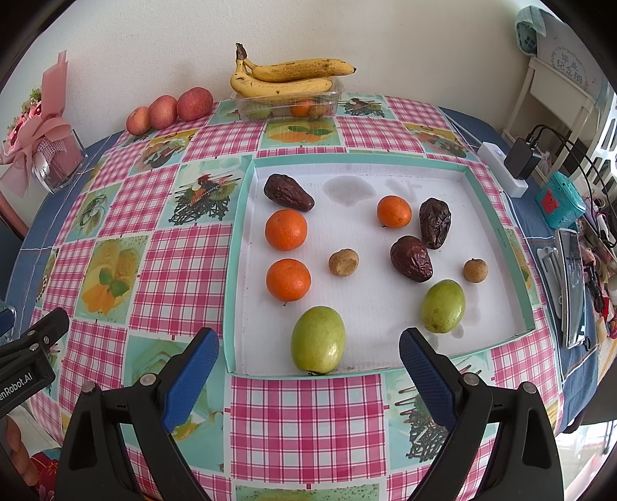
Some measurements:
In this image, which is closer: the white tray or the green fruit seen at <318, 338>?
=> The green fruit.
Tell me the width of the green fruit seen at <318, 338> in the real world. (in inches)
=> 1.5 inches.
